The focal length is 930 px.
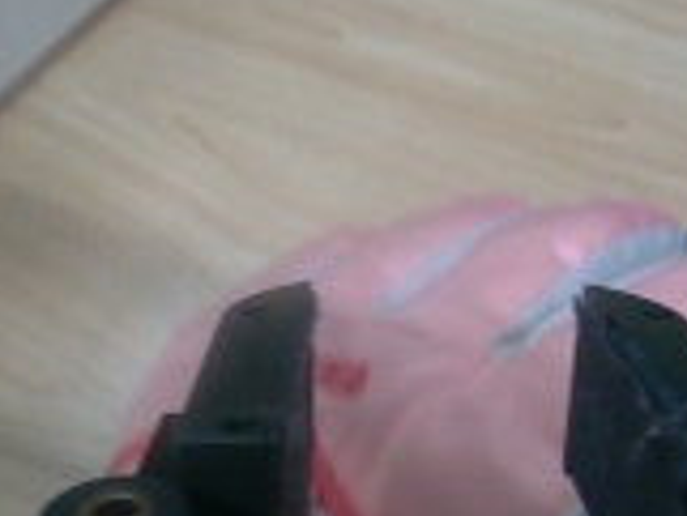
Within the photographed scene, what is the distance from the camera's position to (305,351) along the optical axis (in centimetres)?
9.1

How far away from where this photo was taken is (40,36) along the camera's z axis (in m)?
0.305

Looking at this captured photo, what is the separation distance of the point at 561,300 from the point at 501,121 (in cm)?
15.6

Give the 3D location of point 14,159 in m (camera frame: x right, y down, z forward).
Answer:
(-0.100, -0.030, 0.287)

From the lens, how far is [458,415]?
0.397ft

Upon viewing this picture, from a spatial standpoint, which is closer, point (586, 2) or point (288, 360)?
point (288, 360)

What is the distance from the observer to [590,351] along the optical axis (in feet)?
0.309

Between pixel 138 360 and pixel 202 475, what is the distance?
0.565 feet

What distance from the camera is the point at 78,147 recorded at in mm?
289

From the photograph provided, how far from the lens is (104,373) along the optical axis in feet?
0.779

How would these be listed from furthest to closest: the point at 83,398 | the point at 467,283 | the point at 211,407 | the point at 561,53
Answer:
1. the point at 561,53
2. the point at 83,398
3. the point at 467,283
4. the point at 211,407

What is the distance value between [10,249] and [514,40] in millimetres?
171

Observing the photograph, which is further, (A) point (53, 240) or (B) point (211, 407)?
(A) point (53, 240)

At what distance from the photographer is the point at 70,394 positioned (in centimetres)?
23.4

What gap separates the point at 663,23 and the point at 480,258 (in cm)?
19.1

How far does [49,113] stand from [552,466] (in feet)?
0.785

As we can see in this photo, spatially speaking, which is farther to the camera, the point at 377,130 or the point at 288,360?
the point at 377,130

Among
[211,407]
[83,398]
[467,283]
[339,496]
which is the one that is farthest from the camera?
[83,398]

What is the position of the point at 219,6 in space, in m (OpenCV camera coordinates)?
(-0.043, -0.087, 0.328)

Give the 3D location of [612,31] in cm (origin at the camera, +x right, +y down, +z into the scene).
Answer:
(8.8, -7.3, 30.8)

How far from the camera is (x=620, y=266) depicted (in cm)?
14.7

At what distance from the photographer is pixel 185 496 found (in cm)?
7.1
